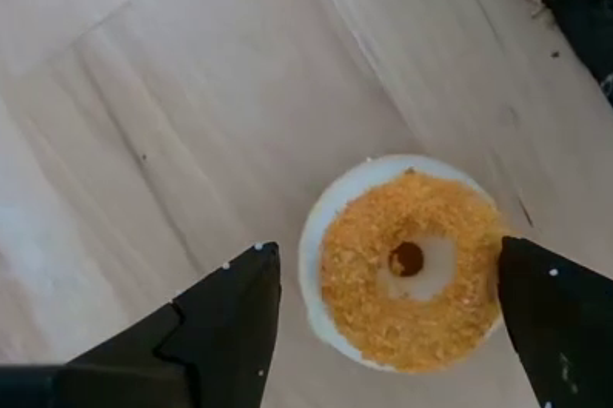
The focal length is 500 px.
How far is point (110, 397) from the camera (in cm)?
4.2
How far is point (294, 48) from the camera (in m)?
0.124
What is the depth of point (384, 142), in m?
0.121
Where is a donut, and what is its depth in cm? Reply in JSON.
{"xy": [412, 245], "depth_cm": 10.3}
